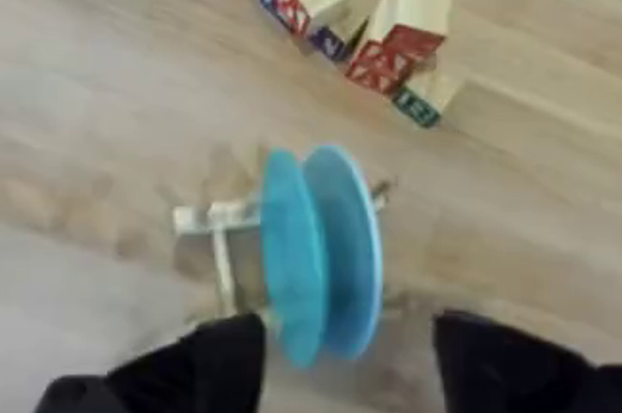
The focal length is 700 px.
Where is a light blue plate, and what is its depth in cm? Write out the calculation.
Position in the image: (291, 251)
Edges: (281, 152), (309, 366)
Span in the image = sqrt((309 - 281)^2 + (366 - 152)^2) = 216 px
Real span ≈ 10.6 cm
Depth = focal length * real span / span in the image = 700 * 10.6 / 216 = 34.4 cm
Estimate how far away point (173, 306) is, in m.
0.411
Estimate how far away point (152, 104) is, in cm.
41.6
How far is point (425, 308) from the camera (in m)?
0.450
